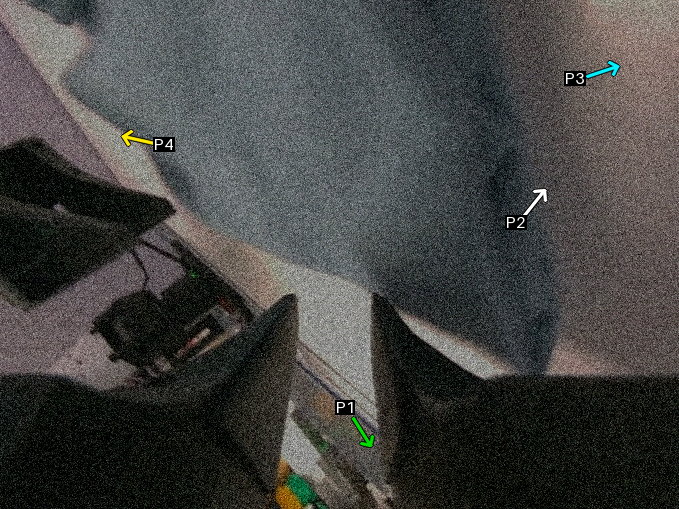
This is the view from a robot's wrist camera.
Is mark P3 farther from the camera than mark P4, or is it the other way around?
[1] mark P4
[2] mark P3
1
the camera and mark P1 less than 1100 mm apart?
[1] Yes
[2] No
1
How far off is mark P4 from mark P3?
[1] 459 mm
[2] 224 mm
1
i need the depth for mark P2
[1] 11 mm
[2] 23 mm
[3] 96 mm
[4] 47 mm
3
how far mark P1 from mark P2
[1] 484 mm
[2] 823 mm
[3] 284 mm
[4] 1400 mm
1
